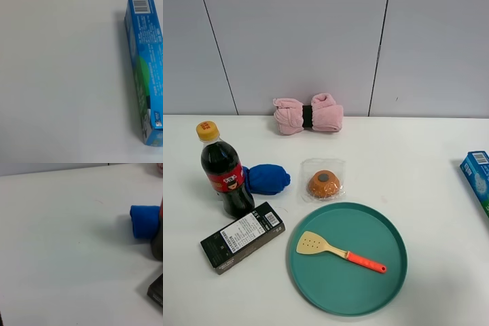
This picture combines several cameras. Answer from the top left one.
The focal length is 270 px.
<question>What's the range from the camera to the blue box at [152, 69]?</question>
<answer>37.0 cm.</answer>
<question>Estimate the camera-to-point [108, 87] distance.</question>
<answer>41.9 cm.</answer>
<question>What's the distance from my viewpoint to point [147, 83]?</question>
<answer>35.8 cm.</answer>
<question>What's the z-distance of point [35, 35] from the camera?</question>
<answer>47.1 cm.</answer>
